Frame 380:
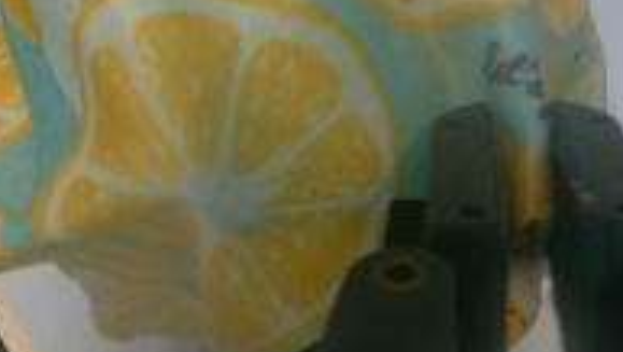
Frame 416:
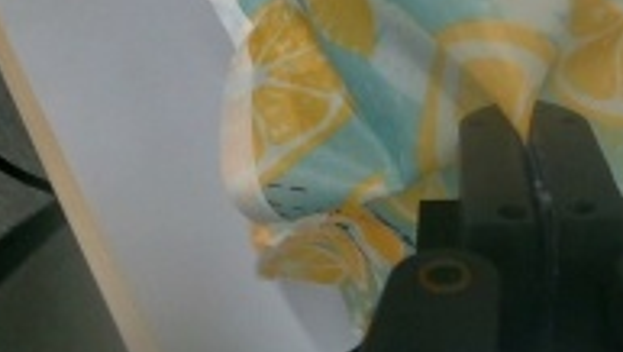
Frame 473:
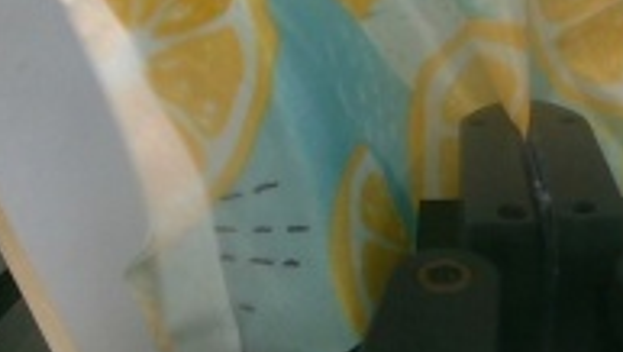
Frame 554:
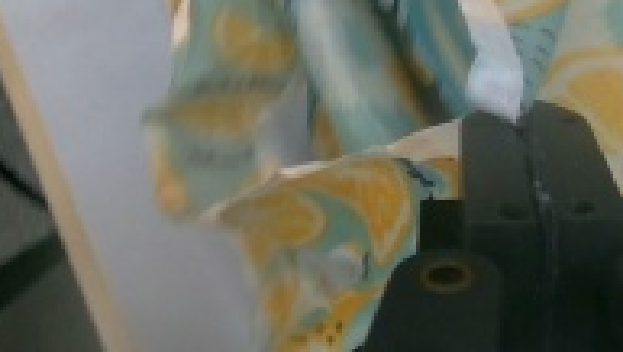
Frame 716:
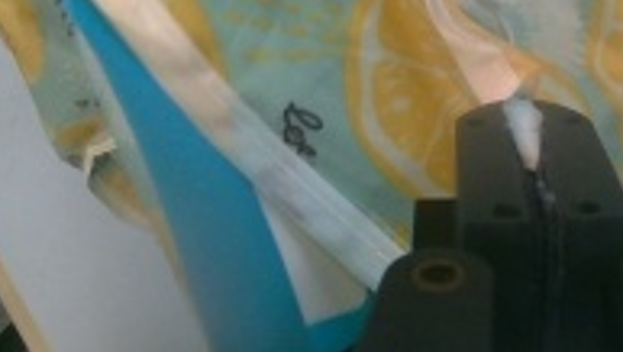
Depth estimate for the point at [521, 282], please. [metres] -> approximately 0.080 m
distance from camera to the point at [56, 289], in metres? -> approximately 0.409 m
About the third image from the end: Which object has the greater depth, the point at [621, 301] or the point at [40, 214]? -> the point at [40, 214]
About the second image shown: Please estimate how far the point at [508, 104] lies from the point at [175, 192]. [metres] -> approximately 0.320 m
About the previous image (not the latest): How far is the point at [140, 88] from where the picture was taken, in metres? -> approximately 0.455 m
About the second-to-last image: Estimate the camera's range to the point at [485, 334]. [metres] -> approximately 0.063 m
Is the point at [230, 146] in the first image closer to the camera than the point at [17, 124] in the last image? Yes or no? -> yes
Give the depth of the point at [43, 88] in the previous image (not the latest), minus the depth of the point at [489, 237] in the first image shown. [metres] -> 0.399 m
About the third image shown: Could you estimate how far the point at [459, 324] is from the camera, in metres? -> approximately 0.066 m
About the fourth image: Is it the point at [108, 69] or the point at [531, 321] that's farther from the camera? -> the point at [108, 69]
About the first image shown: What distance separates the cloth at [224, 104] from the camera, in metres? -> approximately 0.096 m
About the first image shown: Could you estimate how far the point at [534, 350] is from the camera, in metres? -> approximately 0.294 m
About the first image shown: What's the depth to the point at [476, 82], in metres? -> approximately 0.108 m
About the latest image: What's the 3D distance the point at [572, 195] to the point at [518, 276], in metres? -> approximately 0.012 m
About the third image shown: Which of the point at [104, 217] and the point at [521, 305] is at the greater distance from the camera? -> the point at [104, 217]
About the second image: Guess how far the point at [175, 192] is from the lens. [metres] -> approximately 0.405 m
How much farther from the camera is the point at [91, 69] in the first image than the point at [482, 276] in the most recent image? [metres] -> 0.026 m
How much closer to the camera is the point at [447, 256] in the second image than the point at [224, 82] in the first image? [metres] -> 0.022 m
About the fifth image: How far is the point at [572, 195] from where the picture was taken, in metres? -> approximately 0.081 m
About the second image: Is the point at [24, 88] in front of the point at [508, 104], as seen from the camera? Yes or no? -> no
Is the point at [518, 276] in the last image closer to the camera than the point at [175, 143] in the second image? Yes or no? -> yes
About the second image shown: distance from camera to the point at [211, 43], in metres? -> approximately 0.411 m
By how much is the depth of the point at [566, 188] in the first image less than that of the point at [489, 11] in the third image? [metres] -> 0.027 m
